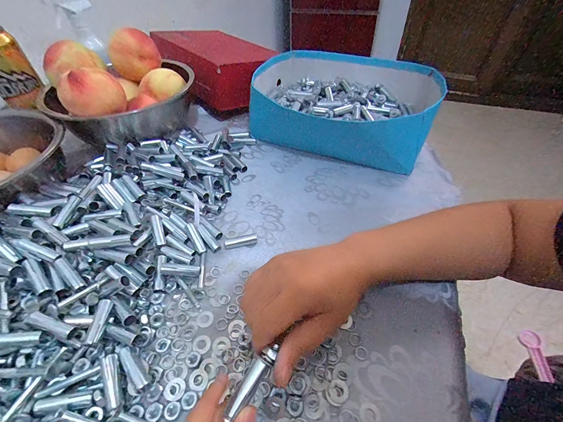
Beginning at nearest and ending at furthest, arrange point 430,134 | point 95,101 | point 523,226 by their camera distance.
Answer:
point 523,226 < point 95,101 < point 430,134

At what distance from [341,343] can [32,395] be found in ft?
0.82

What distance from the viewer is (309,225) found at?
1.155 feet

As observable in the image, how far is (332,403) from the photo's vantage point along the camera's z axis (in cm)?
22.0

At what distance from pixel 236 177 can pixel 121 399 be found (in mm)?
289

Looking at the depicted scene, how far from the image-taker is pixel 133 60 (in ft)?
1.50

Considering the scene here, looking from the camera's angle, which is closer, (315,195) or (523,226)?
(523,226)

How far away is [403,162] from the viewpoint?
0.42 metres

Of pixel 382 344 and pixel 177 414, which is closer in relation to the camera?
pixel 177 414

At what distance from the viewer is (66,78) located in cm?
35.4

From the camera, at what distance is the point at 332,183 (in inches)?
16.15

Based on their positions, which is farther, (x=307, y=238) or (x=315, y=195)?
(x=315, y=195)

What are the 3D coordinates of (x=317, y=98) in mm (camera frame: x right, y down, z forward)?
(59, -183, 443)

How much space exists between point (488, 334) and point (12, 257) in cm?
129.1

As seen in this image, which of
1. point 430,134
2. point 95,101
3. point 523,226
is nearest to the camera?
point 523,226

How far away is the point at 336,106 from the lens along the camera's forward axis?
42.1cm

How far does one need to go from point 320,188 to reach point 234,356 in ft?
0.82

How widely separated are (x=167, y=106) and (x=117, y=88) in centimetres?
7.8

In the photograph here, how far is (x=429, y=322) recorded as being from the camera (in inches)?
10.49

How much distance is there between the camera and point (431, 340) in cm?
25.4

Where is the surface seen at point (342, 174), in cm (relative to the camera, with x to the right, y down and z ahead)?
(9.5, -5.6, 42.5)

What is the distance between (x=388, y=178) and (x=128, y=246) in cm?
35.9

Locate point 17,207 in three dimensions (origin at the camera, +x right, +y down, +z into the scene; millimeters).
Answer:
(-285, -4, 296)
